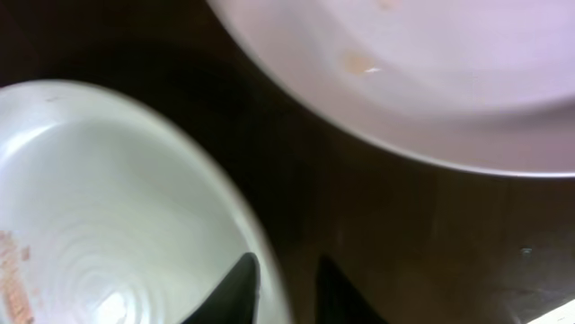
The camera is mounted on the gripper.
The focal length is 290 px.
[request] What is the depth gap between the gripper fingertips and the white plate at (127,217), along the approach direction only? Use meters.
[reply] around 0.034 m
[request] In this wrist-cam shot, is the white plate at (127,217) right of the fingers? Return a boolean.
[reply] false
